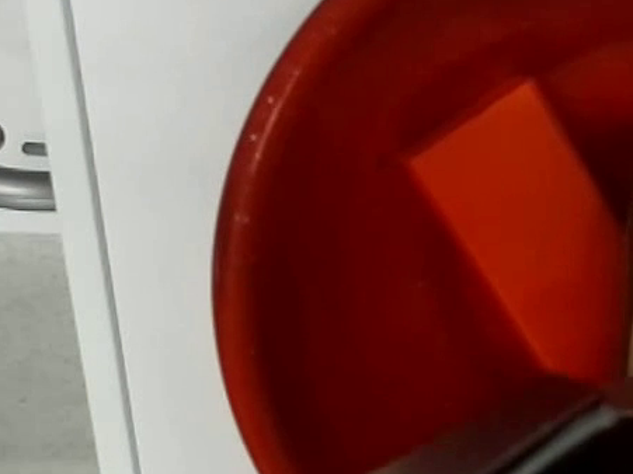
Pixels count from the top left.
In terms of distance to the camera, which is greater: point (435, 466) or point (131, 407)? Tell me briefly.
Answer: Point (131, 407) is farther.
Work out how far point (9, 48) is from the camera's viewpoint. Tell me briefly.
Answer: Roughly 67 centimetres.
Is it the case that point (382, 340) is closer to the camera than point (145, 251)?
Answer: yes
